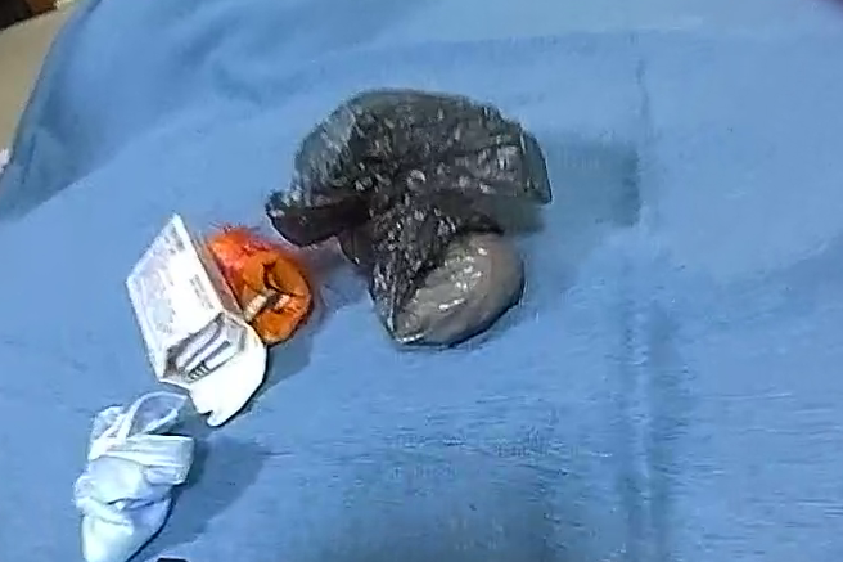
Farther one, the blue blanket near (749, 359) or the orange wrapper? The orange wrapper
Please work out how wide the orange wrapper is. ~3.4 centimeters
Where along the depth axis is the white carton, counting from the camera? ~32.9 centimeters
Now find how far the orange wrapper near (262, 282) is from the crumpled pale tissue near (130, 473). ~10.3 centimeters
